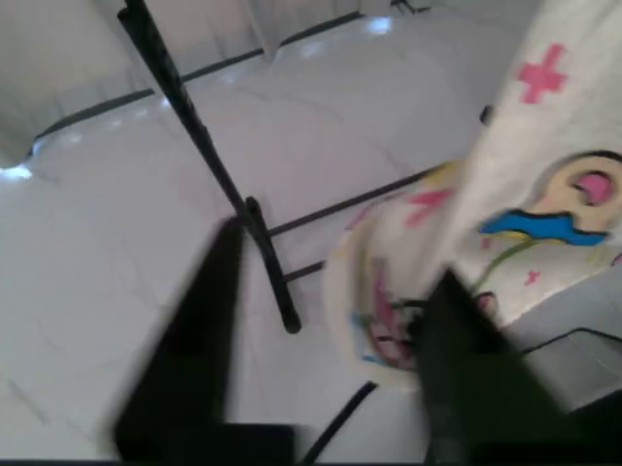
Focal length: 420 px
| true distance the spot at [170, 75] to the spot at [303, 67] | 950mm. |
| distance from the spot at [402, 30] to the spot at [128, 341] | 1313mm. |
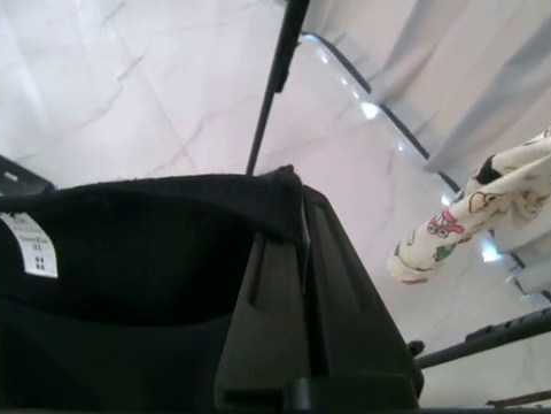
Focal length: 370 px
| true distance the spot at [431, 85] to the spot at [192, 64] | 989mm. |
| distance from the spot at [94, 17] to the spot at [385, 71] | 1287mm. |
